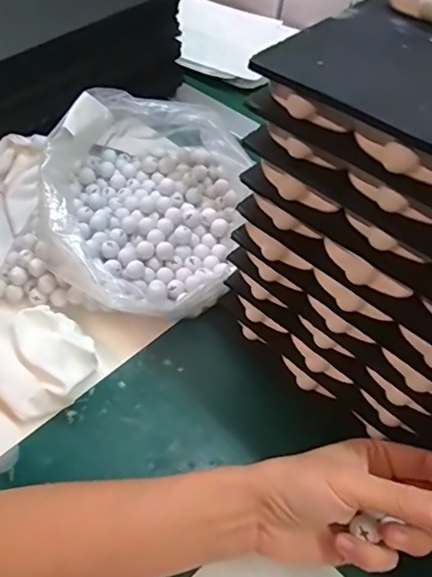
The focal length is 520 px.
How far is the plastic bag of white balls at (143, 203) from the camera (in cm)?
48.6
